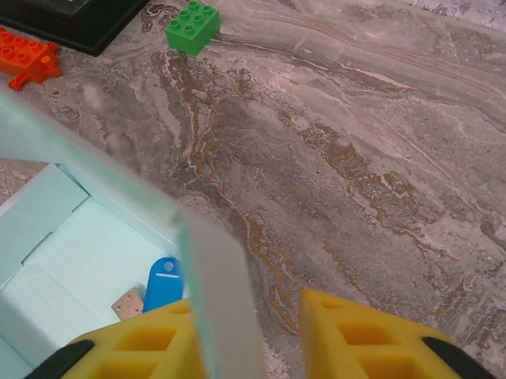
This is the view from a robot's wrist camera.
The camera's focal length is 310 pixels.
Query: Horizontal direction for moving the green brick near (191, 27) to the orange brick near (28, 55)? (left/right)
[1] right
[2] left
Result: 2
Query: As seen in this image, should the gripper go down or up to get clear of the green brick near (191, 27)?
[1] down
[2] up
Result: 1
